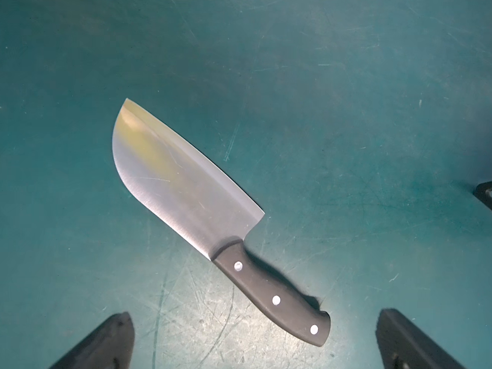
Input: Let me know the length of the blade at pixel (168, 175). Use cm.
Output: The true length of the blade at pixel (168, 175), not its pixel size, is 14.4 centimetres.
